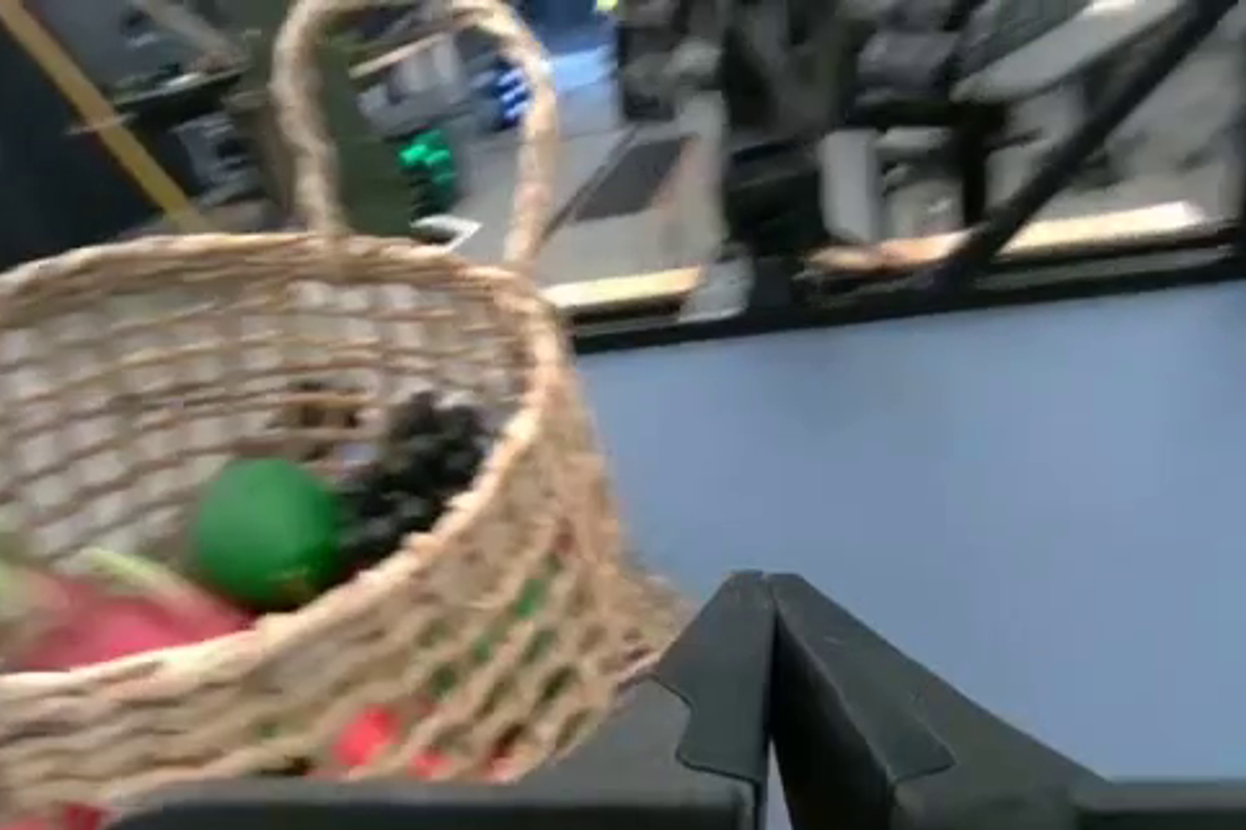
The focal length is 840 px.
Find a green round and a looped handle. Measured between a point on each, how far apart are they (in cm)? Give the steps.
Green round: at (262, 539), depth: about 35.0 cm
Looped handle: at (293, 53), depth: about 32.4 cm
Offset across the image: about 19.4 cm
Depth offset = 35.0 - 32.4 = 2.6 cm
Total distance = sqrt(offset across the image^2 + depth offset^2) = sqrt(19.4^2 + 2.6^2) = 19.6 cm
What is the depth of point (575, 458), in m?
0.291
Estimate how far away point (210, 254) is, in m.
0.368
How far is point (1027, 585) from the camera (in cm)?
41.6
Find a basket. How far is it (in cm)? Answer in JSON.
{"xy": [63, 396], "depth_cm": 37.9}
